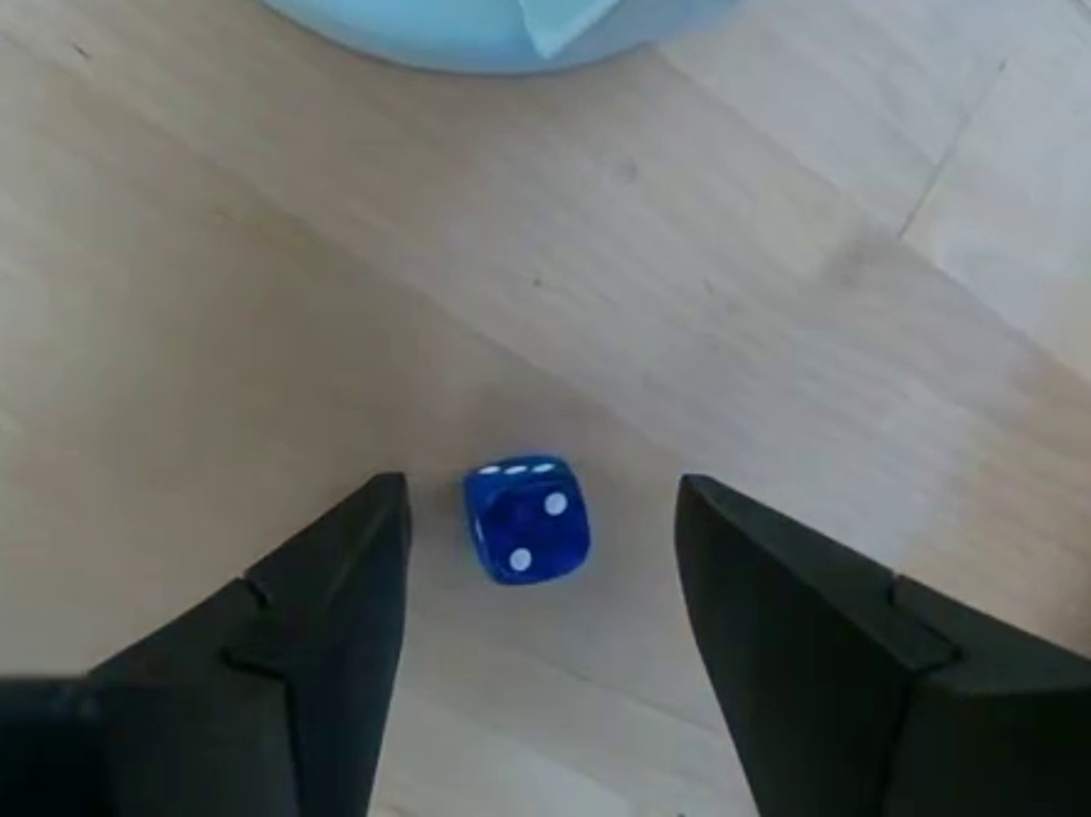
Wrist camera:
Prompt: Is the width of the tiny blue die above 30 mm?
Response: No

